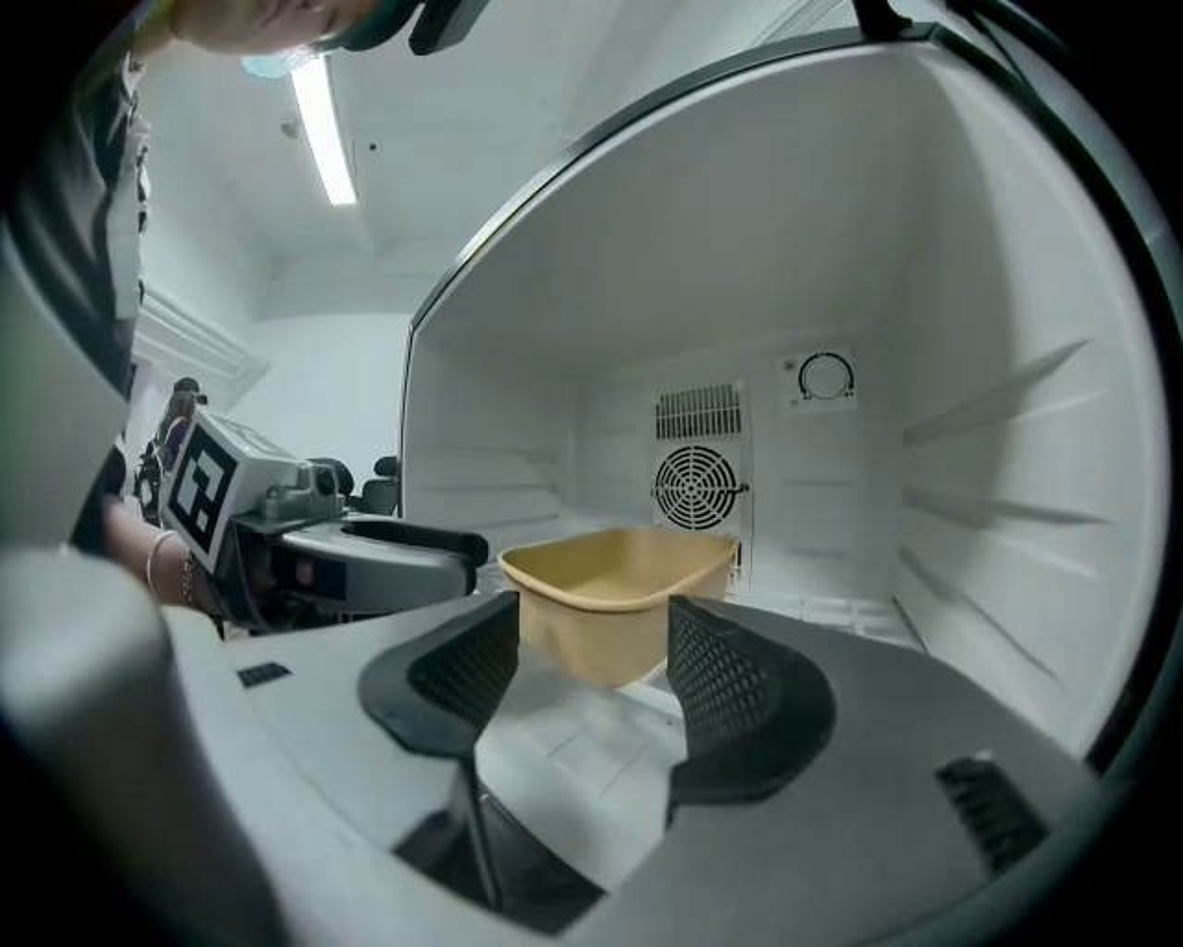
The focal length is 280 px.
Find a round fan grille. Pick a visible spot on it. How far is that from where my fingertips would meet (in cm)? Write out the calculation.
Where the fingertips would meet: at (575, 598), depth ≈ 10.7 cm
Round fan grille: at (695, 489), depth ≈ 25.7 cm
Forward = object depth - fingertip depth = 25.7 - 10.7 = 15.0 cm
Right of the fingertips ≈ 10.6 cm
Down from the fingertips ≈ -3.2 cm
Straight-line distance = √(forward² + right² + down²) = √(15.0² + 10.6² + (-3.2)²) = 18.6 cm
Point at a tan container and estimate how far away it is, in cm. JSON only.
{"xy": [614, 620], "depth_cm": 11.3}
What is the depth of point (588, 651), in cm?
11.3
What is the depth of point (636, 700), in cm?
10.2
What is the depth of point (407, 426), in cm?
23.0
